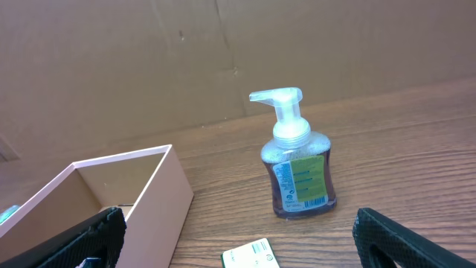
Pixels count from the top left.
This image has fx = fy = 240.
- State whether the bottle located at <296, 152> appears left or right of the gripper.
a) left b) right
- b
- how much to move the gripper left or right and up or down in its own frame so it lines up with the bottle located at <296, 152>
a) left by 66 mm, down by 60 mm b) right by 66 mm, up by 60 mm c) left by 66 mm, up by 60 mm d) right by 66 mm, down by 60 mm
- d
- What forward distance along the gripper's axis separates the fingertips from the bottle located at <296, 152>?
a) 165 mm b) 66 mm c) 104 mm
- a
